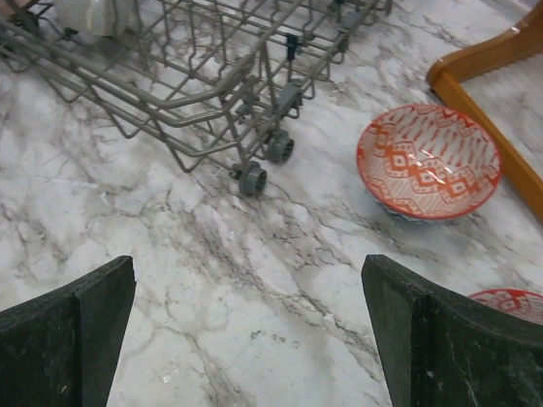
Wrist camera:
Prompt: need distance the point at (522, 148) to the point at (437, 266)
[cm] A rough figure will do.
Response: about 16 centimetres

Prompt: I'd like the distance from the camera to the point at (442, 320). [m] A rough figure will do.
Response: about 0.09 metres

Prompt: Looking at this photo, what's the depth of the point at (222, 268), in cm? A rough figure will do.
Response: about 36 centimetres

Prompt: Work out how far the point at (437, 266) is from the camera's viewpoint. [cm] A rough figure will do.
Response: about 34 centimetres

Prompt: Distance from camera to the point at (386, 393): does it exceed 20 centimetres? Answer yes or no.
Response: yes

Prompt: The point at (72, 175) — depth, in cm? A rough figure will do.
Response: about 44 centimetres

